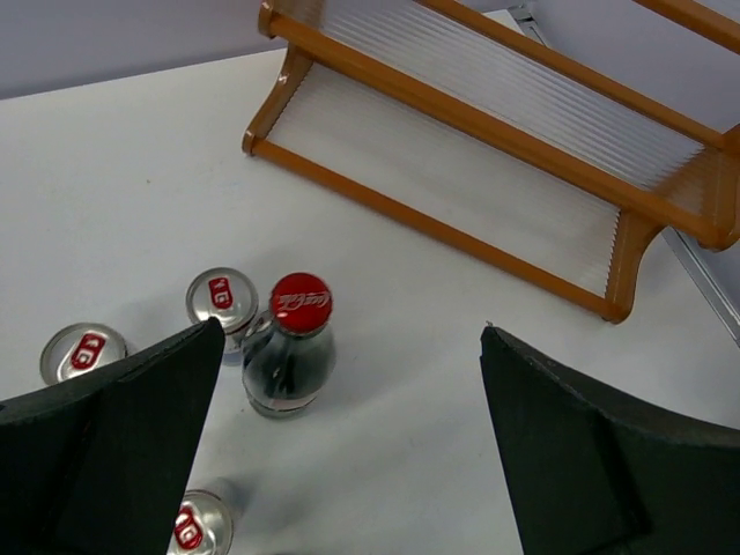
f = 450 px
Is the red cap at (302, 303) further left than the gripper is?
Answer:
Yes
Determine the left-right offset of the can at (81, 347) from the fingertips. Round it.
Answer:
Left by 19 centimetres
The gripper needs to line up with the bottle at (289, 349); what side-to-side move does that take? Round it.
Answer:
Left by 3 centimetres
With 2 centimetres more along my pointing direction, would I still be short of the red cap at (302, 303)?
Answer:
Yes
How much more must the gripper move forward for its fingers to be level with the bottle at (289, 349)? Round it.
Answer:
4 centimetres
Teleop check — nudging the hand 3 centimetres forward, would it still be short of the can at (81, 347)?
Answer:
Yes
